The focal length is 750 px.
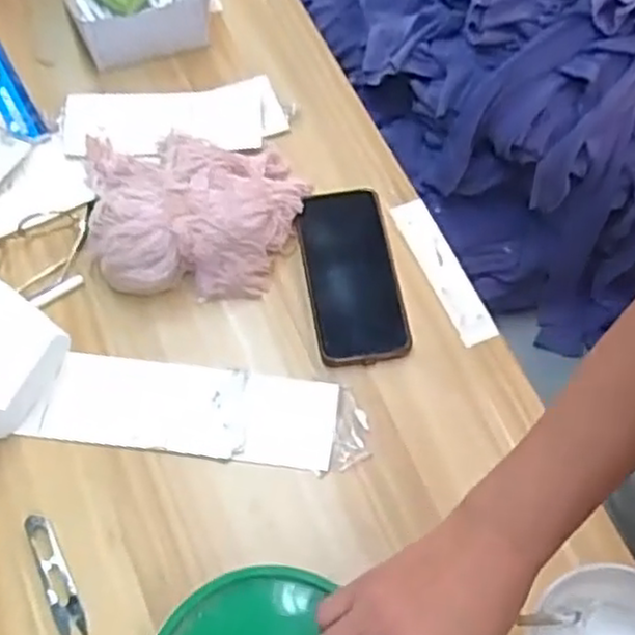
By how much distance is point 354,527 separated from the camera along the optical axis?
55.8cm

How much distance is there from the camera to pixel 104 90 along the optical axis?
802 millimetres

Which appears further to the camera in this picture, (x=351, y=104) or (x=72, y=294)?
(x=351, y=104)

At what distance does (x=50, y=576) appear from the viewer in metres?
0.551

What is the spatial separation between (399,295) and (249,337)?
134mm

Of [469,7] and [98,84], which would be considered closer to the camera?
[98,84]

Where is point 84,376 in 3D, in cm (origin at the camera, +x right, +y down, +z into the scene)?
(-19.4, 5.3, 63.2)

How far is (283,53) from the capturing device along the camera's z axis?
82.2cm

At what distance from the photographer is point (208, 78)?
823mm

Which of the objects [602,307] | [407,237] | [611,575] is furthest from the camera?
[602,307]

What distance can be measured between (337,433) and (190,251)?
0.195m

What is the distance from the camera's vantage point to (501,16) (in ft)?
3.934

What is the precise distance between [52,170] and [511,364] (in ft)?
1.511

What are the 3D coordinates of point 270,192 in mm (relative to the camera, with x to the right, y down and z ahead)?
(-41, -103, 680)

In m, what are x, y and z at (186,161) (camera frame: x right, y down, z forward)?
(-0.114, -0.130, 0.688)

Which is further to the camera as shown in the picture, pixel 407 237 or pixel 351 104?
pixel 351 104

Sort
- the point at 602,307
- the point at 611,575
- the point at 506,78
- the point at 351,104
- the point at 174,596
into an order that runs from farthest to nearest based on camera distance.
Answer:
the point at 602,307
the point at 506,78
the point at 351,104
the point at 174,596
the point at 611,575

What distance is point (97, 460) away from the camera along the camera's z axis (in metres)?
0.595

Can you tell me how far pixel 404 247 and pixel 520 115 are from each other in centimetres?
62.7

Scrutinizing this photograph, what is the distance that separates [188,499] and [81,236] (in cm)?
26.9

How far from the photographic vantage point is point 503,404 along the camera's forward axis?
0.609m

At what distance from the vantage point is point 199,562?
55.3cm

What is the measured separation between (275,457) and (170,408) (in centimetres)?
9.7
